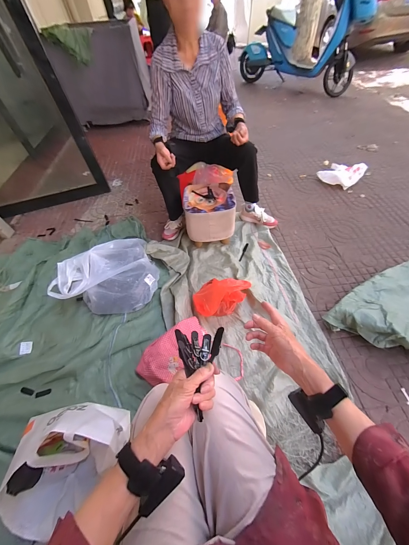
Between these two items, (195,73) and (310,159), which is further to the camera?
(310,159)

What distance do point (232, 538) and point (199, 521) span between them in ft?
0.203

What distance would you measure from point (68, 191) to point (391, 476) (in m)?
1.804

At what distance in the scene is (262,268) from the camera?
108.1 centimetres

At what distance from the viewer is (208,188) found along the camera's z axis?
1.127 metres

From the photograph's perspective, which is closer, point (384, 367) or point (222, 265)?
point (384, 367)

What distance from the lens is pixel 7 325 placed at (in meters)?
0.902

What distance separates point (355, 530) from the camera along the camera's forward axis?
552 millimetres

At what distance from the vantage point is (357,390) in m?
0.756

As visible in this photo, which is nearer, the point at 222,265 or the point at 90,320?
the point at 90,320

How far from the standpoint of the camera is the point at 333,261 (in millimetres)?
1077

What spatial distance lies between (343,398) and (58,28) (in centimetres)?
285.9

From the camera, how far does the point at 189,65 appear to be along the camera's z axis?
93.1 centimetres

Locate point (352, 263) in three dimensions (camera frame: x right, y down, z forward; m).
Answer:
(0.731, -0.045, 1.076)

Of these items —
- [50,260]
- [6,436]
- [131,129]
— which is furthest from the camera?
[131,129]

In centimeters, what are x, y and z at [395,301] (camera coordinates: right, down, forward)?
(78.4, 12.0, 89.2)

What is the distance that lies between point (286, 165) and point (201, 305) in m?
1.328

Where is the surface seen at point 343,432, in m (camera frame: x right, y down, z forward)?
(0.206, 0.238, 0.322)

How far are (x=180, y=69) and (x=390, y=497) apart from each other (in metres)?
1.368

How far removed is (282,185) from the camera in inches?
58.73

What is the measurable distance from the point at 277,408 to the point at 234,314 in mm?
366

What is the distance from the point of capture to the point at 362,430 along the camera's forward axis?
1.022 feet

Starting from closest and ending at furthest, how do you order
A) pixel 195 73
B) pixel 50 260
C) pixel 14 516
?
1. pixel 14 516
2. pixel 195 73
3. pixel 50 260
